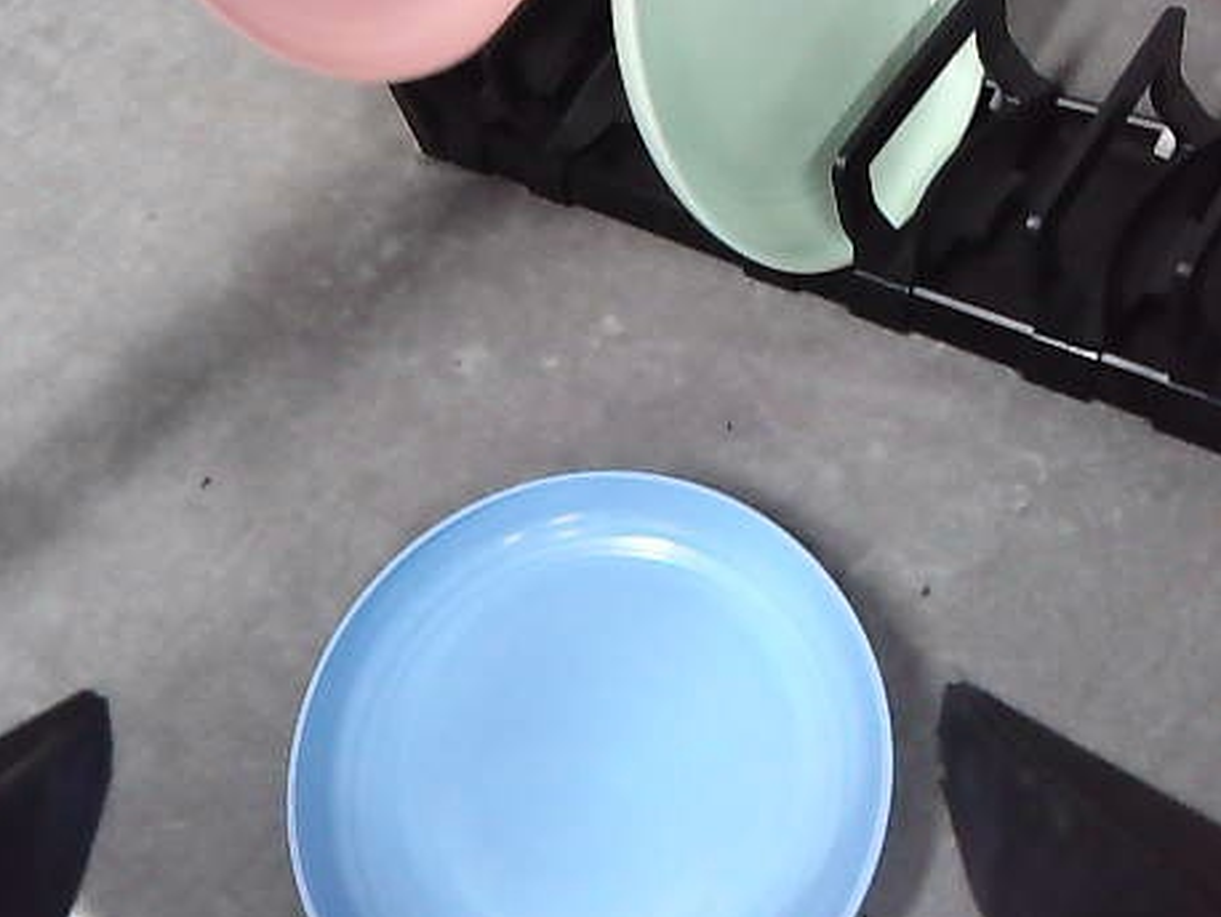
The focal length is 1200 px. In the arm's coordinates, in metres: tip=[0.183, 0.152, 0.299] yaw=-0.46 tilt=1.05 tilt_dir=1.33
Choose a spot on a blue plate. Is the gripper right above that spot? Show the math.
Blue plate: pixel (590, 771)
Spot straight below the gripper: below the picture
Offset right in the picture: about -0.069 m
Offset up in the picture: about 0.097 m
Picture right, in the arm's axes = (cos(yaw), sin(yaw)) = (cos(-0.46), sin(-0.46)) = (0.896, -0.444)
Picture up, in the arm's axes = (-sin(yaw), cos(yaw)) = (0.444, 0.896)
Move = offset right * picture right + offset up * picture up = -0.069 * (0.896, -0.444) + 0.097 * (0.444, 0.896) = (-0.019, 0.118) m
Goal = tip + move = (0.183, 0.152) + (-0.019, 0.118) = (0.164, 0.270) m
Distance to move = sqrt((-0.019)^2 + 0.118^2) = 0.120 m
Lined up (within 0.02 m)? 0.120 >= 0.02, so no
